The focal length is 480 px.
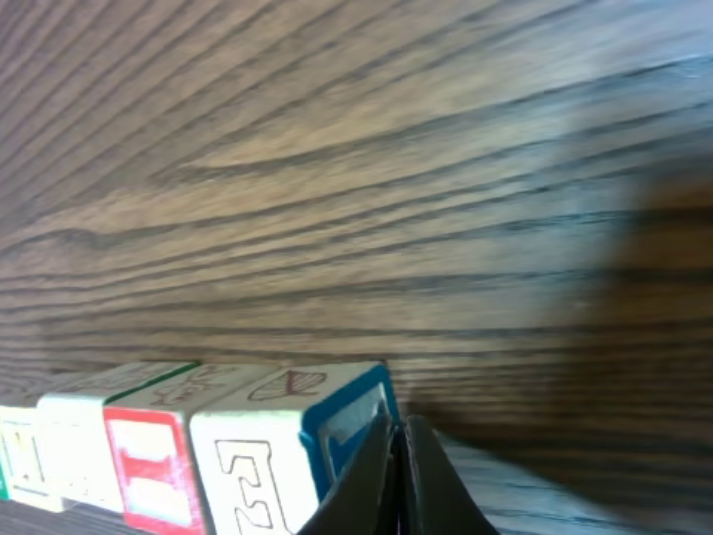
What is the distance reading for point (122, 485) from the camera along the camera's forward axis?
116 millimetres

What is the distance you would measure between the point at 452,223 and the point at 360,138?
2.7cm

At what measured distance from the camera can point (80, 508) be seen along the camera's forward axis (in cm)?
19.7

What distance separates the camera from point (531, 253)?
0.086 m

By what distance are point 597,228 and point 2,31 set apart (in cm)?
20.0

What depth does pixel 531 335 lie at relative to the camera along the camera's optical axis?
3.48 inches

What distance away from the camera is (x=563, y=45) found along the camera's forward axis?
0.078 m

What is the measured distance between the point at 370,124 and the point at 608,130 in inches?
1.81

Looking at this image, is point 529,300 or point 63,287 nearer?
point 529,300

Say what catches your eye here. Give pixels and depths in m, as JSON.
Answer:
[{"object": "blue-edged end block", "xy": [275, 461], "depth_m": 0.088}]

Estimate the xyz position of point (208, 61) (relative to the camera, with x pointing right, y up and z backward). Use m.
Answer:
(-0.036, 0.051, -0.123)

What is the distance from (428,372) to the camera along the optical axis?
0.334 feet

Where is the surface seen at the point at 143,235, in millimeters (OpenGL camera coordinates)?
(-63, 9, -148)

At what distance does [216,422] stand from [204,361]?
0.049m

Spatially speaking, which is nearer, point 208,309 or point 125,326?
point 208,309

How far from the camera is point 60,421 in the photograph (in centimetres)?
12.7

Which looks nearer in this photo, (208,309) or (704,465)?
(704,465)

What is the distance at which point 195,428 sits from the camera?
0.323 ft
